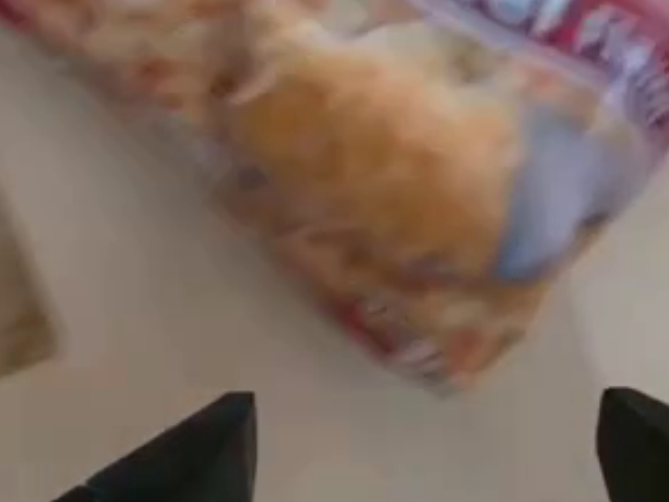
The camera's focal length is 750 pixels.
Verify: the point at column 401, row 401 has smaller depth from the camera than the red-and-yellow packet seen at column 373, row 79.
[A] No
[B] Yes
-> A
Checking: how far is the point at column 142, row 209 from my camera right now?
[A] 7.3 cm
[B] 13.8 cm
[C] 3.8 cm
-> B
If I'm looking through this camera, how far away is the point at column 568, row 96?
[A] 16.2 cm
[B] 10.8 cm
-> B
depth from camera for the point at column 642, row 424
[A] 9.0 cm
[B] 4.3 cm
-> A
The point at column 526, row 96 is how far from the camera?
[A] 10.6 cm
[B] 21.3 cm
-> A
